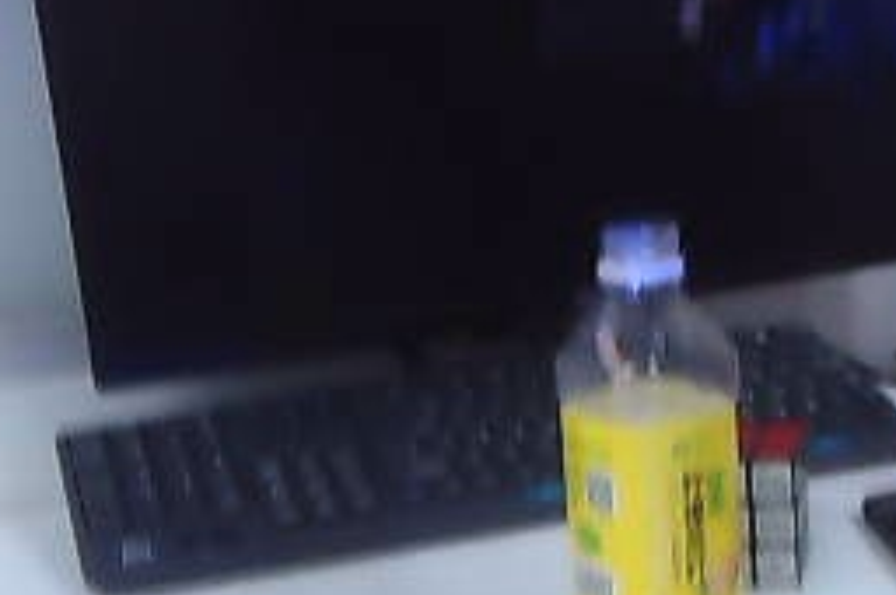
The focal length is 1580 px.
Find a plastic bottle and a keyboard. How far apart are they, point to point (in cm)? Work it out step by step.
Plastic bottle: pixel (649, 369), depth ≈ 56.9 cm
Keyboard: pixel (439, 449), depth ≈ 82.8 cm
Gap in the image plane ≈ 9.2 cm
Depth gap = 82.8 - 56.9 = 25.9 cm
Distance = √(gap in the image plane² + depth gap²) = √(9.2² + 25.9²) = 27.5 cm
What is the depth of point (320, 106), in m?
0.828
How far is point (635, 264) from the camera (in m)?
0.569
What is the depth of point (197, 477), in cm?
80.5
